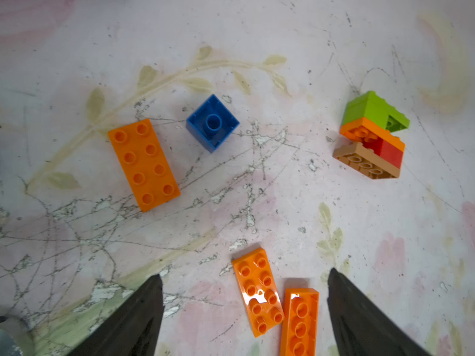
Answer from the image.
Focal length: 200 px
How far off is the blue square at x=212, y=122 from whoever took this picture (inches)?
Close to 6.7 in.
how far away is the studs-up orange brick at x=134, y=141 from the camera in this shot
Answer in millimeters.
The depth is 155 mm.
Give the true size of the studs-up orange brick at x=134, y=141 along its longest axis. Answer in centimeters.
Probably 6.2 cm.
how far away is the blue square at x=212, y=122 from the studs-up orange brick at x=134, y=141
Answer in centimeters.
Straight line: 6.2 cm.
